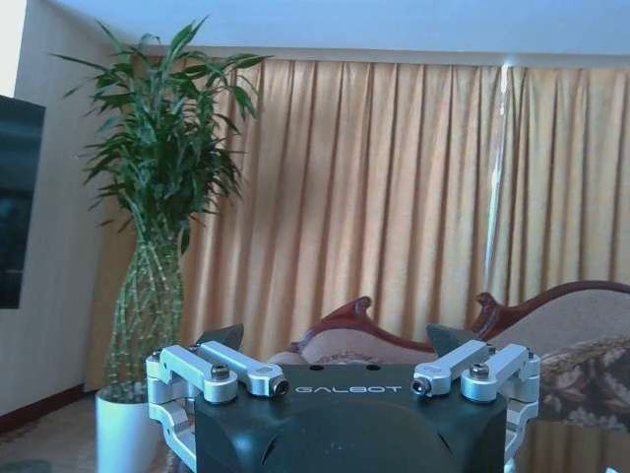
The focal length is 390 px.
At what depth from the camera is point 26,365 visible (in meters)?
2.119

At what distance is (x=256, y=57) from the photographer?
1.968 meters

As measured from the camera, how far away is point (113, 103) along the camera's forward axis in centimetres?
181.9

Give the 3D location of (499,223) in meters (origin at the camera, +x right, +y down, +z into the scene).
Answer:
(1.097, -0.112, 2.312)

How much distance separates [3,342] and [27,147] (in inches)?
39.98

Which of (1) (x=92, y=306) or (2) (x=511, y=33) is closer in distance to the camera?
(2) (x=511, y=33)

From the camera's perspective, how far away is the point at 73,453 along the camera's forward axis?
1.879m

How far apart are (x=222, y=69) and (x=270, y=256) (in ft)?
3.706

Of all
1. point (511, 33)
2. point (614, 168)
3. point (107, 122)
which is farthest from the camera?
point (614, 168)

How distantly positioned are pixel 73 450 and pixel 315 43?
2512mm

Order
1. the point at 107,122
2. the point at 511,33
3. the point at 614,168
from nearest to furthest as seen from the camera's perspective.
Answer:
1. the point at 107,122
2. the point at 511,33
3. the point at 614,168

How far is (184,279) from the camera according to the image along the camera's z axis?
252.2 centimetres

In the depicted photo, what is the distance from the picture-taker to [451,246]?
233.8 centimetres

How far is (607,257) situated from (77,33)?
11.088 feet

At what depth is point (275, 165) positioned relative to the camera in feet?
8.289

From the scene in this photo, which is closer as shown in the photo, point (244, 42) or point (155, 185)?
point (155, 185)

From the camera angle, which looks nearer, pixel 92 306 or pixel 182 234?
pixel 182 234

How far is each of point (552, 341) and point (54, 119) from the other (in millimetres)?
2774

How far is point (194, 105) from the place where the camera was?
205.5cm

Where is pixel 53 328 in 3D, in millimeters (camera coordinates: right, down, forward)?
(-1563, 515, 2286)

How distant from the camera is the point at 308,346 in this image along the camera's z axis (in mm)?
1830

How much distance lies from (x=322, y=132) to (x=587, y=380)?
189.6 cm

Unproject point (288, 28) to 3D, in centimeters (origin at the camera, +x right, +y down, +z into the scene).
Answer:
(-14.9, -115.4, 207.9)
